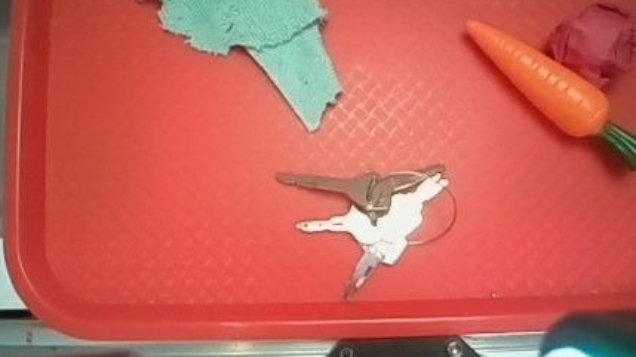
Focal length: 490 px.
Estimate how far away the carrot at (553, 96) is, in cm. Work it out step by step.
Physical size ~ 2.8 cm
Opposite edges: (540, 113), (573, 73)
Apparent size = sqrt((573 - 540)**2 + (113 - 73)**2) = 52 px
Distance from the camera = focal length * physical size / apparent size = 490 * 2.8 / 52 = 26.4 cm
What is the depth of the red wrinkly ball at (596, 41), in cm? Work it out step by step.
Physical size ~ 4.3 cm
Opposite edges: (576, 74), (618, 8)
Apparent size = sqrt((618 - 576)**2 + (74 - 8)**2) = 78 px
Distance from the camera = focal length * physical size / apparent size = 490 * 4.3 / 78 = 27.0 cm
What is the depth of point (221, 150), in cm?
28.9
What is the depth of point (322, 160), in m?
0.29
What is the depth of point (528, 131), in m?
0.29
